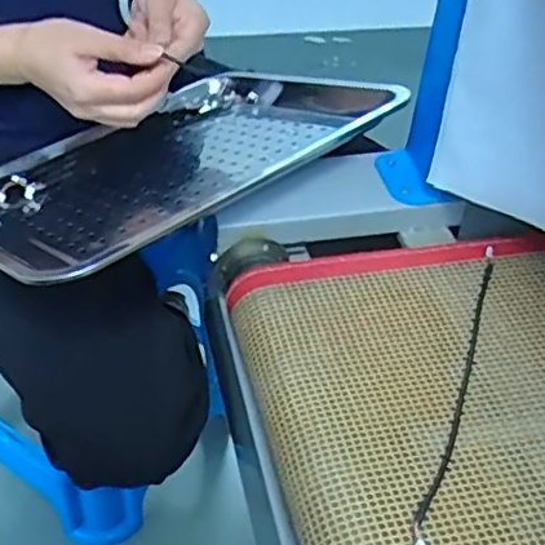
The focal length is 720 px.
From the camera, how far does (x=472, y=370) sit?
512mm

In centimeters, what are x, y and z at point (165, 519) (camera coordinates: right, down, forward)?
(-17.7, 41.1, 115.0)

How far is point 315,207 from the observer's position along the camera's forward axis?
620 millimetres

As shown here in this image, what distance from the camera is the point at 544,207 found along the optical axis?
54.8 cm

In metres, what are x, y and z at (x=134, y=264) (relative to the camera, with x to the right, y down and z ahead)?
(-0.137, -0.006, 0.710)

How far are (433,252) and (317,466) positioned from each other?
0.744 feet

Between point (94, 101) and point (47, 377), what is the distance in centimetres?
24.1

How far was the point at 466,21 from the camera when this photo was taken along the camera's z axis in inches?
22.49

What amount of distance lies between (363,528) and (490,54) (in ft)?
1.147

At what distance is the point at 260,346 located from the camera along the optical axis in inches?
20.82

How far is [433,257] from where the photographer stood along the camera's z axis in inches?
23.59

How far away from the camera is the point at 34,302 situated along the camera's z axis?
60.8 centimetres

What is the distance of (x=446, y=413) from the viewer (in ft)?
1.585

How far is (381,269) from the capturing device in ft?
1.939

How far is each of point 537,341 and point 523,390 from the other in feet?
0.161

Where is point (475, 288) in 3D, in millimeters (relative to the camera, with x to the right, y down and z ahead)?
(153, 15, 567)
